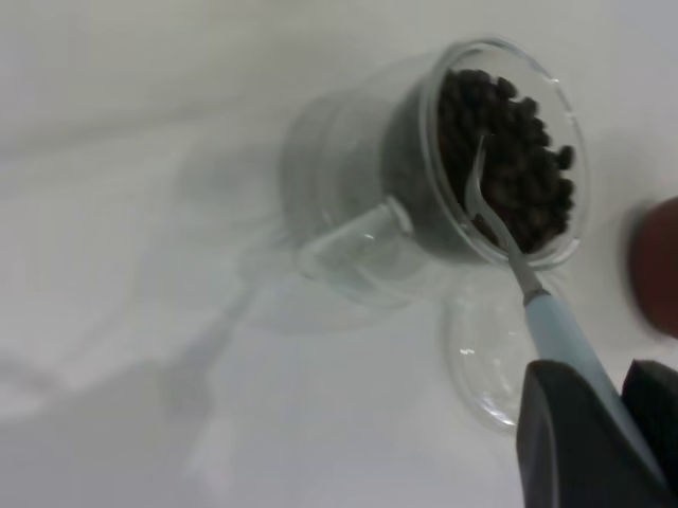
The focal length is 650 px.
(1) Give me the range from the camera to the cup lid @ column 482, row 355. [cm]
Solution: 32.0
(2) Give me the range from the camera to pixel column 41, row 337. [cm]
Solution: 21.3
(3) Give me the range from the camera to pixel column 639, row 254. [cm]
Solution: 39.1
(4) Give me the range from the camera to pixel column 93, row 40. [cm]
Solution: 23.6
